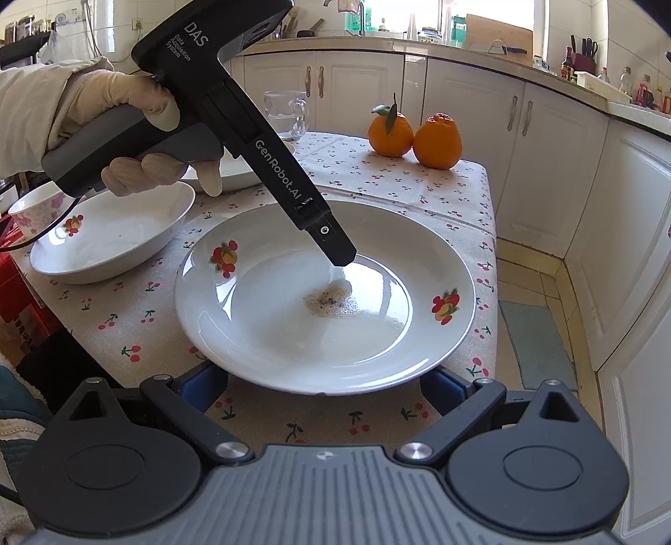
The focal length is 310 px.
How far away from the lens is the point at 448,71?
2.874 feet

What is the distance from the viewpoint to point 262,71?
1146 mm

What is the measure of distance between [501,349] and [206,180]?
95.3 centimetres

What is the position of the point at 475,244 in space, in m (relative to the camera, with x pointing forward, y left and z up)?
(0.275, -0.144, 0.042)

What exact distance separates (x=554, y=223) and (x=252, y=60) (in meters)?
1.499

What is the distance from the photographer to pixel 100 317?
18.2cm

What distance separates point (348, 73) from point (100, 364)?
4.202ft

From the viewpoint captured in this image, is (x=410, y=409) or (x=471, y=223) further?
(x=471, y=223)

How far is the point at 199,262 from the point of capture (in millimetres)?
167

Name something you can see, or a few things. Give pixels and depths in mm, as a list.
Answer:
- plate [325,294]: 181 mm
- worktop [419,189]: 373 mm

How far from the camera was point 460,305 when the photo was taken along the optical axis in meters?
0.150

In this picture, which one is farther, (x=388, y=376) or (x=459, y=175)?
(x=459, y=175)

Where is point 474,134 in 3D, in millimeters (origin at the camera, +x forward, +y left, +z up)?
(981, -564, 579)

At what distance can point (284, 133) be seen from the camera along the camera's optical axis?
0.524m

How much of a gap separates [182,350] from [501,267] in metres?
1.306

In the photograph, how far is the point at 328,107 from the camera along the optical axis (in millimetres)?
1156

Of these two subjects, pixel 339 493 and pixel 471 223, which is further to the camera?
pixel 471 223

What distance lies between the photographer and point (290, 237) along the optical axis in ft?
0.686
